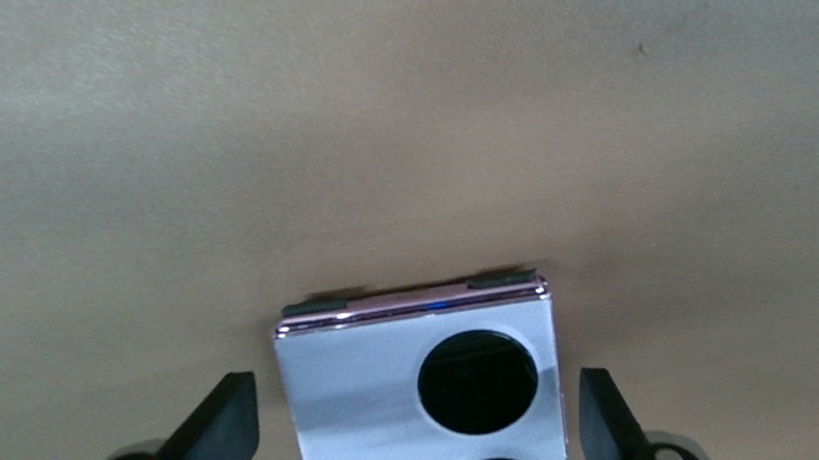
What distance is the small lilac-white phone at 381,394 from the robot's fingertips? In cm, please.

1.9 cm

